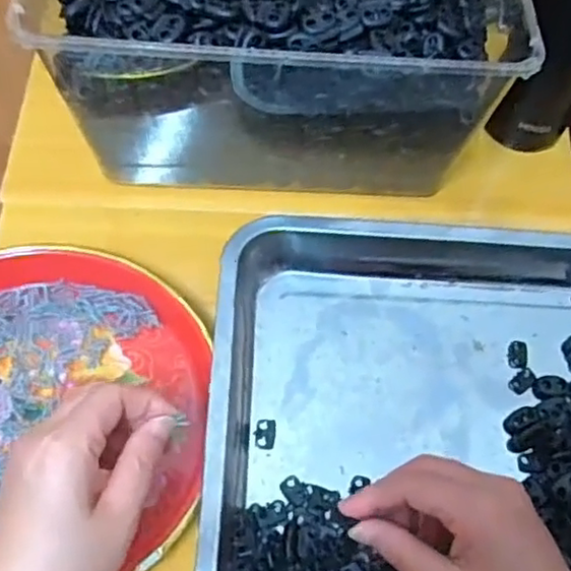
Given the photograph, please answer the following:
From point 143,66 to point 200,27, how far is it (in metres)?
0.043

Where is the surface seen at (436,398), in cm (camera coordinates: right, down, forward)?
(10.0, 7.6, 44.2)

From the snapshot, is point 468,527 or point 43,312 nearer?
point 468,527

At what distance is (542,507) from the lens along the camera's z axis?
1.320 feet

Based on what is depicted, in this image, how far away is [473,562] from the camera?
31.2 cm

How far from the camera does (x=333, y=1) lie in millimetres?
430

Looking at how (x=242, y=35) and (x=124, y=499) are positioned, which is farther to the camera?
(x=242, y=35)

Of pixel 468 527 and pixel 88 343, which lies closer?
pixel 468 527

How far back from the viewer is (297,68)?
1.352 ft

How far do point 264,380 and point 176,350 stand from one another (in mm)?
61

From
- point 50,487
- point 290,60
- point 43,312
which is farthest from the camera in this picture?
point 43,312

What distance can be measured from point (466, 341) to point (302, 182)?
0.168 meters

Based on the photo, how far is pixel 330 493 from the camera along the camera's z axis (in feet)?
1.321

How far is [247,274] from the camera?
1.496 ft

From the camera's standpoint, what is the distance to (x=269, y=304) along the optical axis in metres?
0.468

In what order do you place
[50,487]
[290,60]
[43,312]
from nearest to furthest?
[50,487], [290,60], [43,312]

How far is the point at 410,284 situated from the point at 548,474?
6.23 inches

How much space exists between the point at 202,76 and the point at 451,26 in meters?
0.173

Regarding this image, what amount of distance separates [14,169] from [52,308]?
13.9 centimetres

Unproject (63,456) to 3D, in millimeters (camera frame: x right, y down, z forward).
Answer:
(-94, 74, 291)

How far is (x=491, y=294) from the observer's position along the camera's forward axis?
1.596 ft

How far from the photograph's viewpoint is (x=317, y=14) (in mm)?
423

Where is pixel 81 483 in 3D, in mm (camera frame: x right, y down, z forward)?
(-87, 85, 291)
